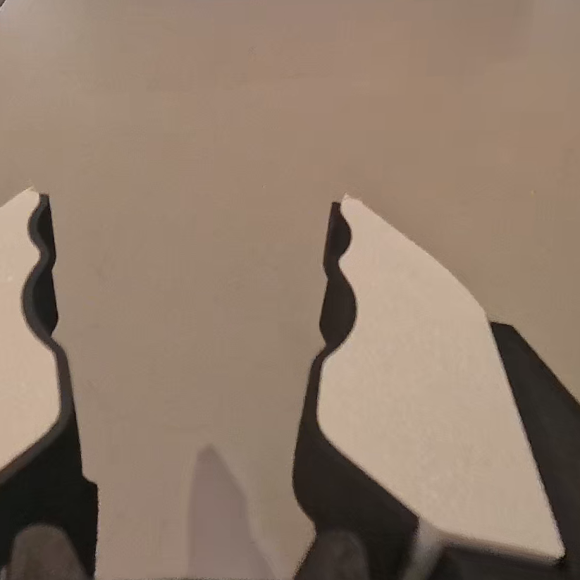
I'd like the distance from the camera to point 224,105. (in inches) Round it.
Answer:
12 in.
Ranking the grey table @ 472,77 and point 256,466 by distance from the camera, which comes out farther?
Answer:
The grey table @ 472,77.
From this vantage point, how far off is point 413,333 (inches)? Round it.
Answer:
4 in.
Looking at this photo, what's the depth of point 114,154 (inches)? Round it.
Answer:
12 in.
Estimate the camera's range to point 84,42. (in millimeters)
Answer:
372 mm.
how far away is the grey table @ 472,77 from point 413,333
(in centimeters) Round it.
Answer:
21 cm.
